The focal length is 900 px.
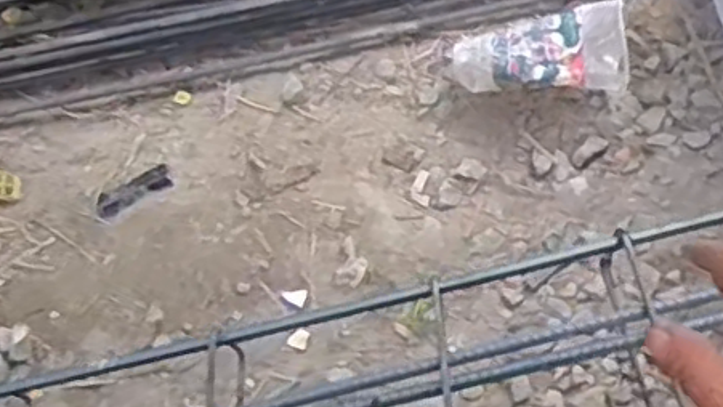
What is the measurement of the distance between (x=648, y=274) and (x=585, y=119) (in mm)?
163

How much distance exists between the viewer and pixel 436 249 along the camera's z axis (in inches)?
30.93

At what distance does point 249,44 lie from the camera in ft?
2.900

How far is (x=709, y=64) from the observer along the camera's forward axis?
33.64 inches

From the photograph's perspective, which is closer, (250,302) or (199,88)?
(250,302)

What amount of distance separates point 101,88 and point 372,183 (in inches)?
10.89

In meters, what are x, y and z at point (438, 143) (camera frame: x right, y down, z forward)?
(0.071, -0.055, 0.835)

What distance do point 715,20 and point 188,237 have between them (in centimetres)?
54.3

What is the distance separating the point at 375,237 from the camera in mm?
785

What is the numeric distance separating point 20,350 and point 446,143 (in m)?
0.414

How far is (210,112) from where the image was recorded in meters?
0.859

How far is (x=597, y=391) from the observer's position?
72.8 cm

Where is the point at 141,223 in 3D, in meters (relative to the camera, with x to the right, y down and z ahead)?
(-0.198, 0.018, 0.812)

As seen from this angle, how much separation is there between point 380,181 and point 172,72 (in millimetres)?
230

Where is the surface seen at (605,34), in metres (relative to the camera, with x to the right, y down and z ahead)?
(0.208, -0.144, 0.771)

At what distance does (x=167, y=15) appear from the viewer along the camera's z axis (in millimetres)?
879

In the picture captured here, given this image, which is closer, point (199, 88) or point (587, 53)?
point (587, 53)

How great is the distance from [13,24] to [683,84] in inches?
25.71

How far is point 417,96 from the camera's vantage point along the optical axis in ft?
2.818

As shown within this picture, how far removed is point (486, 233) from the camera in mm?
795
